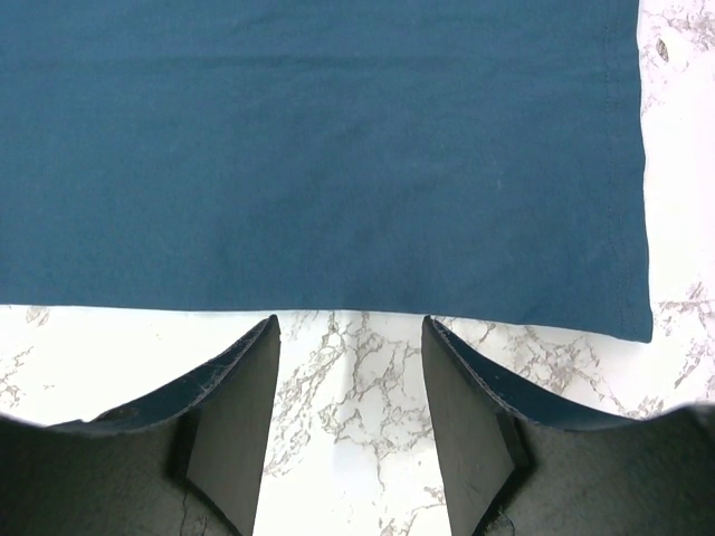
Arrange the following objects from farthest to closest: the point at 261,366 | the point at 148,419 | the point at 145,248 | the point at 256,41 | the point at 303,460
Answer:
1. the point at 256,41
2. the point at 145,248
3. the point at 303,460
4. the point at 261,366
5. the point at 148,419

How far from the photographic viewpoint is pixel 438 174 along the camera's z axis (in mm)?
232

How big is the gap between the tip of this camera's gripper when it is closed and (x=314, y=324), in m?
0.073

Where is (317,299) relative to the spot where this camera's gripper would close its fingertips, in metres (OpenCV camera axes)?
(-0.017, -0.005, 0.072)

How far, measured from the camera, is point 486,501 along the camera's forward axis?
0.077m

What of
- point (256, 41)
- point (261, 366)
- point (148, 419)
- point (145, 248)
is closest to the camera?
point (148, 419)

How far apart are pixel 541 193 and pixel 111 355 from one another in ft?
0.775

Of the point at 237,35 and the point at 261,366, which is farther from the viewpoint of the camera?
the point at 237,35

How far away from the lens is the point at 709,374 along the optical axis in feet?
0.681

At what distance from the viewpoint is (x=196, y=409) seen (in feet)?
0.252

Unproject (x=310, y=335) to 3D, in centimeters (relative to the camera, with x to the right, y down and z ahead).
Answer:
(-2.3, 3.3, 21.8)

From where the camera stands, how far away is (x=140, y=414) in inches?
2.87

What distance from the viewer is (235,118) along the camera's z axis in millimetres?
242

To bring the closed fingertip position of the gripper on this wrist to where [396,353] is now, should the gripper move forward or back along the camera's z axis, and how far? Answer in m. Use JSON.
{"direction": "forward", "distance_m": 0.066}

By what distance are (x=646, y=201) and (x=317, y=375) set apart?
0.192m

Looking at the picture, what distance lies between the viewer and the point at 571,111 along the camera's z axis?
0.236 metres

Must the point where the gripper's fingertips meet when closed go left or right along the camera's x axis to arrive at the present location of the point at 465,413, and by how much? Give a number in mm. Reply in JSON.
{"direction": "right", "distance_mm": 25}

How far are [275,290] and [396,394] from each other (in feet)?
0.259

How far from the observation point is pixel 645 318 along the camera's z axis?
21.3cm

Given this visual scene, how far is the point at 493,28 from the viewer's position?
24.8 centimetres

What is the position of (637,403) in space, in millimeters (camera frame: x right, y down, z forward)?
(134, 64, 206)

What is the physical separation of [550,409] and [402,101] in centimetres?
20.4

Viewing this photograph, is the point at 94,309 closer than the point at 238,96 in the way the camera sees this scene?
Yes

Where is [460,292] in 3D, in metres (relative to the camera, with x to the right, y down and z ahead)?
(0.053, 0.012, 0.219)

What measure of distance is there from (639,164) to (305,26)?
20.1 cm

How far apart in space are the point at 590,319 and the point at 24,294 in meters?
0.290

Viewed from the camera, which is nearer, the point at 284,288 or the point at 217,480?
the point at 217,480
